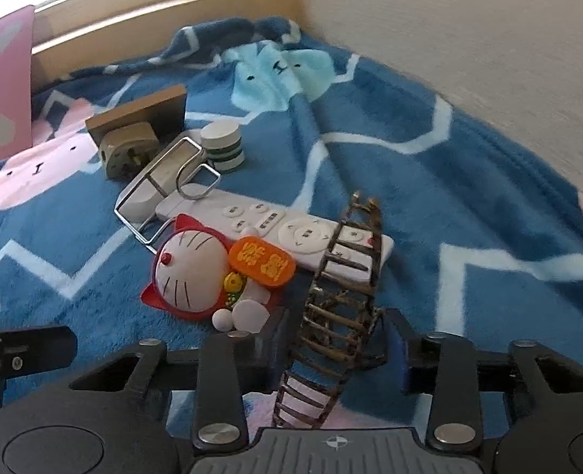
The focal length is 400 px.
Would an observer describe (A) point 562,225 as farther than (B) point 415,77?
No

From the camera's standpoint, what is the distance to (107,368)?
0.079 metres

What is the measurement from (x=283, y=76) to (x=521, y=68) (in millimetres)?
245

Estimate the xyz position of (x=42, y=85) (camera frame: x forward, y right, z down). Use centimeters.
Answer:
(47.2, -36.8, -21.1)

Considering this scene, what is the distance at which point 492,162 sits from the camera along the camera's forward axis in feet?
0.749

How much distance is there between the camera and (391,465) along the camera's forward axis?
51 millimetres

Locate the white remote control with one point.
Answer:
(283, 229)

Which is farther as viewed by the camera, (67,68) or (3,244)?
(67,68)

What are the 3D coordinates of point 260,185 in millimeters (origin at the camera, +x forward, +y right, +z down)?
(280, -22, -36)

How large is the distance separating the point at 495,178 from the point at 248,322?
0.546ft

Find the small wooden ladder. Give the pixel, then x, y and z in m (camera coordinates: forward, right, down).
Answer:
[337, 317], at (0.120, 0.014, 0.025)

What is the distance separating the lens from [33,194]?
326 mm

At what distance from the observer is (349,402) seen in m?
0.156

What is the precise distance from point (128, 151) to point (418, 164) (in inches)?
8.95

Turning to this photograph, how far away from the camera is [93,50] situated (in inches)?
18.79

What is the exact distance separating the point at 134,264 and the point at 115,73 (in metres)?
0.364

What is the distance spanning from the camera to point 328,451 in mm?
55

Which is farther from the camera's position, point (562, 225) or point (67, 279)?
point (67, 279)

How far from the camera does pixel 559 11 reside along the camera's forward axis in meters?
0.160
